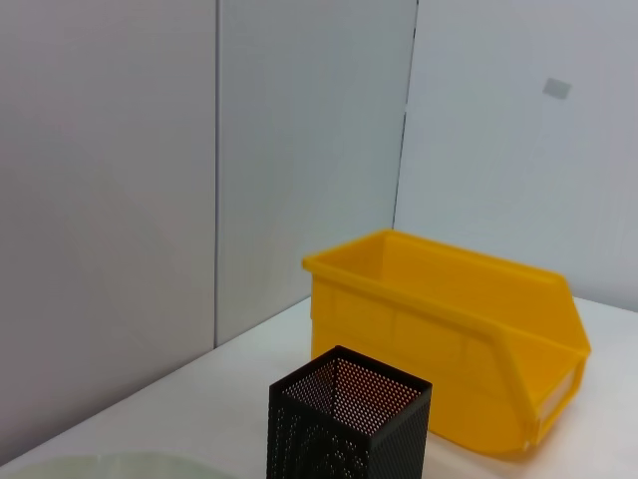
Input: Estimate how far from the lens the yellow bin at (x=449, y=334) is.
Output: 18.2 inches
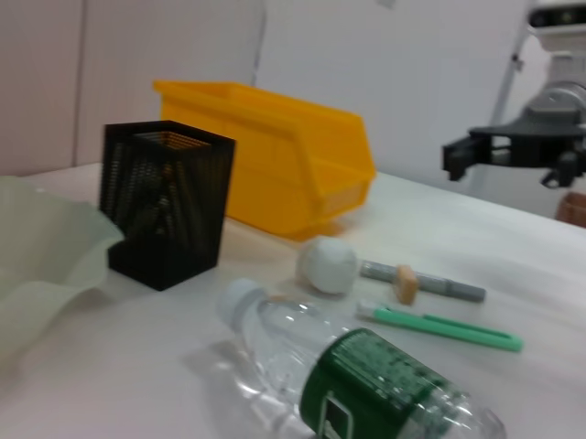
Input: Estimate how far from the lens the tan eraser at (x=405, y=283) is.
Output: 18.2 inches
